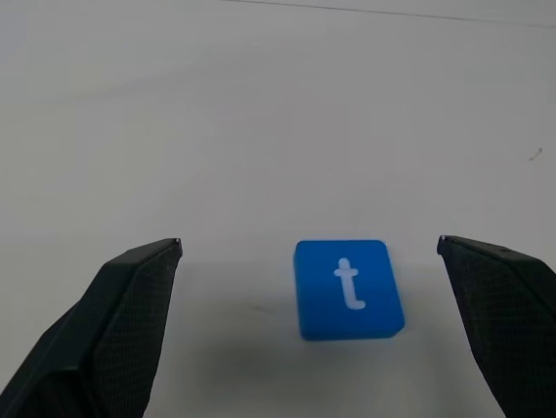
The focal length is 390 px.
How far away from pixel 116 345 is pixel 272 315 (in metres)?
0.07

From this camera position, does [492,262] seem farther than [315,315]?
No

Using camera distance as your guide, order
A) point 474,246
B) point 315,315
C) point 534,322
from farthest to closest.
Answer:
point 315,315 → point 474,246 → point 534,322

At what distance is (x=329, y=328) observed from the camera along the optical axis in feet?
0.40

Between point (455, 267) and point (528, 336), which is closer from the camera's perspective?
point (528, 336)

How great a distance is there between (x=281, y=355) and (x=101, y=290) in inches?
2.74

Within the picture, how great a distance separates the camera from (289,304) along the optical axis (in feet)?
0.44

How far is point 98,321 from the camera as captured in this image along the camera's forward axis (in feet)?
0.20

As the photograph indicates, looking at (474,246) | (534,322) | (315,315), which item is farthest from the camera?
(315,315)

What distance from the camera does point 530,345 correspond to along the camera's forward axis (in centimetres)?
6.8

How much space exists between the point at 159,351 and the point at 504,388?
7.3 centimetres

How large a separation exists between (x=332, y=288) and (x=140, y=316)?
0.237 ft

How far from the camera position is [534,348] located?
0.07 meters

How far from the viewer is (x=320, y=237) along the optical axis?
15.4cm

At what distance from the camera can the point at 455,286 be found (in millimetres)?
96

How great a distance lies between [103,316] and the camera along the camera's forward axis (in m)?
0.06

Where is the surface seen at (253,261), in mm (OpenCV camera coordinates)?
(-9, 20, 142)

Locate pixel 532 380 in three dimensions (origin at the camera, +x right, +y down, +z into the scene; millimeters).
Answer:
(45, 30, 68)

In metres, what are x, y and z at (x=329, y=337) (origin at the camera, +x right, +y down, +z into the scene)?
(0.017, 0.041, 0.123)

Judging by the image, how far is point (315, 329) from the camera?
12.0 centimetres

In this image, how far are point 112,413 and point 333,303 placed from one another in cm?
7.9

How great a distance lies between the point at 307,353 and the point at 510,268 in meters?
0.07

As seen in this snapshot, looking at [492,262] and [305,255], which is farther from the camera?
[305,255]
